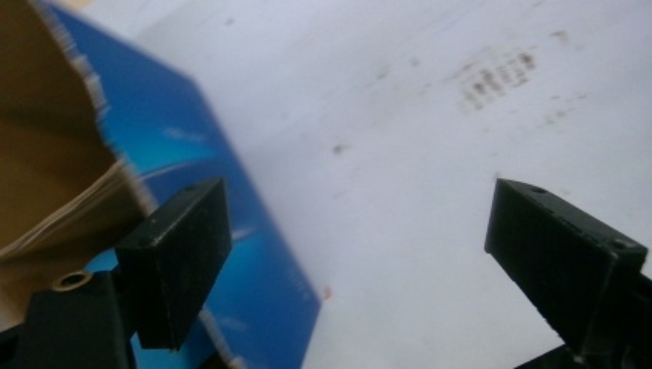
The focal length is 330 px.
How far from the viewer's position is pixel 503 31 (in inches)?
11.20

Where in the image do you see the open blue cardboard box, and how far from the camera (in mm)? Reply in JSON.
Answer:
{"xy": [260, 266], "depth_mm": 235}

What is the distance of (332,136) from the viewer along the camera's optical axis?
1.000 feet

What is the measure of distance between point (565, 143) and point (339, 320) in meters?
0.257

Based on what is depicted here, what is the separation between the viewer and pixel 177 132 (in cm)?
21.9

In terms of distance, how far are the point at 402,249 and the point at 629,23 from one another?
266 mm

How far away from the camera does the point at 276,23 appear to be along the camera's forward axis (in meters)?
0.302

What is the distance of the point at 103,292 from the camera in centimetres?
6.1

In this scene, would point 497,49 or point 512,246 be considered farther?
point 497,49

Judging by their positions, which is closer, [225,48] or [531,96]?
[531,96]

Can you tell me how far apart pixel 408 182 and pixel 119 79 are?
230 millimetres

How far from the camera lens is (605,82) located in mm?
280

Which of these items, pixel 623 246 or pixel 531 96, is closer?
pixel 623 246

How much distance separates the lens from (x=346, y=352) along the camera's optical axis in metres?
0.319

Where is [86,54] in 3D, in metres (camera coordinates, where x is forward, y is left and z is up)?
(0.167, 0.121, 0.066)

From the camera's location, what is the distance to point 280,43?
0.303 metres

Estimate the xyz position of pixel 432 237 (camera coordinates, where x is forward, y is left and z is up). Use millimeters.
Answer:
(304, -97, -48)

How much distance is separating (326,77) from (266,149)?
0.086 m
